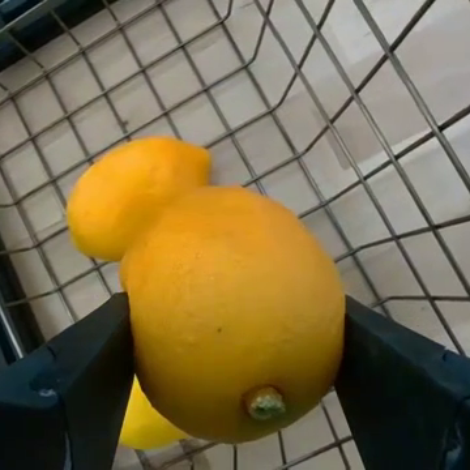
Q: After swapping the fruit at [229, 274] with the lemon at [148, 431], is the fruit at [229, 274] on the right or left side of the lemon at [148, 431], as seen by the camera?
A: Left
Q: If columns are counted from the image's right edge, is the fruit at [229, 274]'s column number minus the lemon at [148, 431]'s positive or negative?
A: Negative
Q: Reading the photo row by row from the bottom, which of the fruit at [229, 274] or the lemon at [148, 431] would you reach first?
A: The lemon
Q: Suppose you skip the fruit at [229, 274] except when it is nearer the camera than the lemon at [148, 431]. Do you skip the fruit at [229, 274]?
A: No
Q: If the camera's view of one object were obstructed by the other after lining them up, which would be doing the obstructing, the fruit at [229, 274] or the lemon at [148, 431]?
A: The fruit
Q: A graduated filter darkens the photo progressively toward its top edge. Which of the lemon at [148, 431] or the fruit at [229, 274] gets darkened more?
A: The fruit
